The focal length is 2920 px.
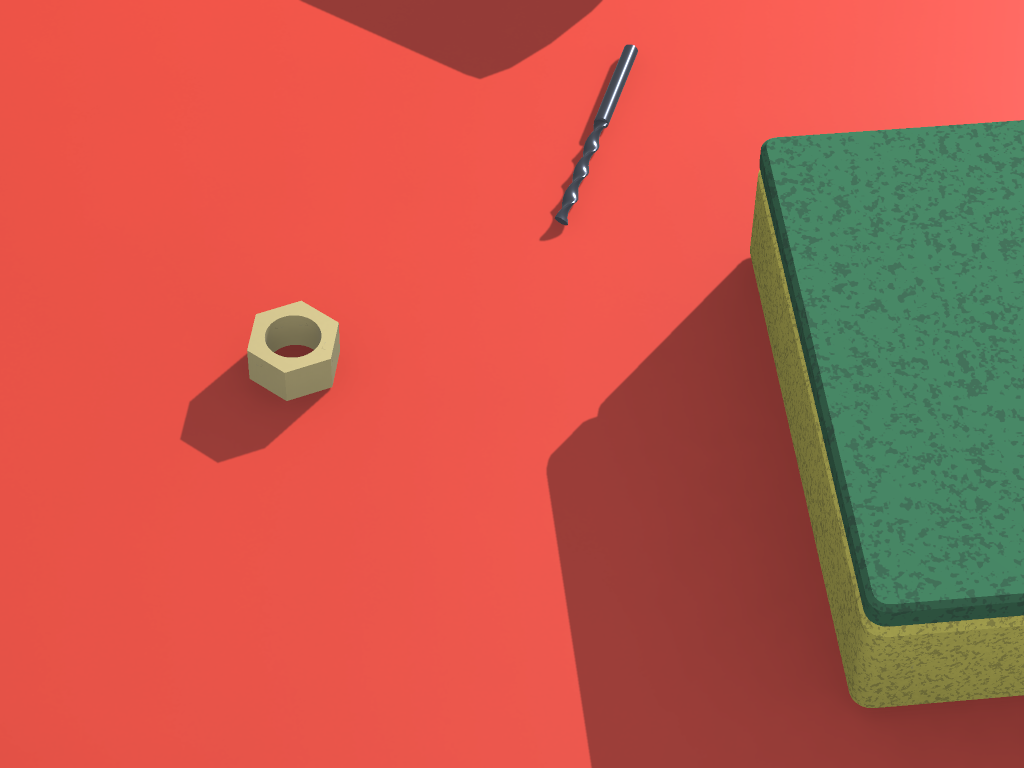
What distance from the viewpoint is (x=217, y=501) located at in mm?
539

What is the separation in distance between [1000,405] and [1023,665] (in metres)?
0.05

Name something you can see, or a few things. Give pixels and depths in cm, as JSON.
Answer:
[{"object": "nut", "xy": [288, 332], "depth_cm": 56.1}]

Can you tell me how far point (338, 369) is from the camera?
1.838 ft

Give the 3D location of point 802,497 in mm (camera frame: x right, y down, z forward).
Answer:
(54, 21, 541)

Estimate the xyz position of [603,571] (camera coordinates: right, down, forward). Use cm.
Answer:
(1.7, 3.4, 52.9)

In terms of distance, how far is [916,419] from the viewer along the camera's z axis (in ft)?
1.68

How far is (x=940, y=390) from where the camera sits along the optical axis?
518mm

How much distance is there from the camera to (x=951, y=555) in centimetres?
49.4

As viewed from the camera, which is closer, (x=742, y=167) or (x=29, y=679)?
(x=29, y=679)

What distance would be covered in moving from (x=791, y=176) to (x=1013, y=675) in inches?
4.20

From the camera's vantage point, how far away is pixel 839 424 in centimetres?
51.2

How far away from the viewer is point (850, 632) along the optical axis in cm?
50.5

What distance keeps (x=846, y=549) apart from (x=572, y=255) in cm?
10.4

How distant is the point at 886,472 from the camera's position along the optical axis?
50.5 cm

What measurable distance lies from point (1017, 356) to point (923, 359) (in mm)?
17

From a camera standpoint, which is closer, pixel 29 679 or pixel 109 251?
pixel 29 679

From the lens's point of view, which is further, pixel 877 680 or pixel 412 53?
pixel 412 53
